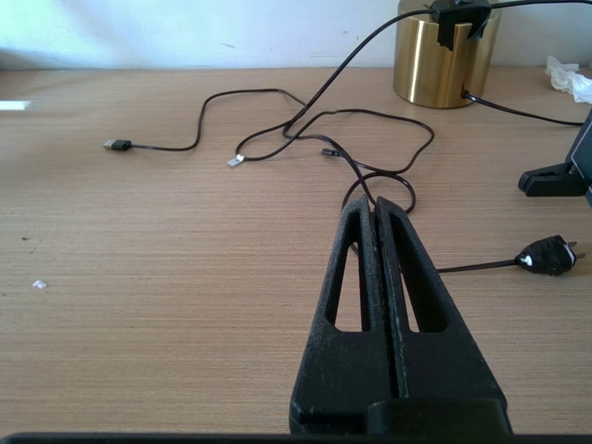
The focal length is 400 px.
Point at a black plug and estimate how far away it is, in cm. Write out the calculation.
Position in the image: (547, 258)
Endpoints: (543, 239), (556, 275)
Span in the image = √((556 − 543)² + (275 − 239)²) = 38 px
Physical span ≈ 3.2 cm
Depth = focal length × physical span ÷ span in the image = 400 × 3.2 ÷ 38 = 33.7 cm
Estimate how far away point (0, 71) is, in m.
0.580
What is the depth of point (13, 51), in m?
0.567
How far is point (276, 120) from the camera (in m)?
0.494
